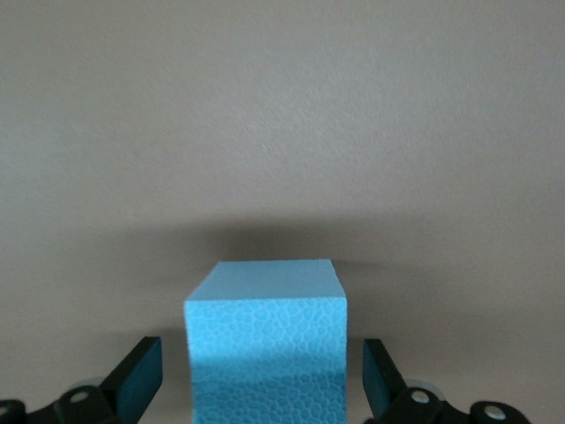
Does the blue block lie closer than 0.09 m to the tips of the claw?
Yes
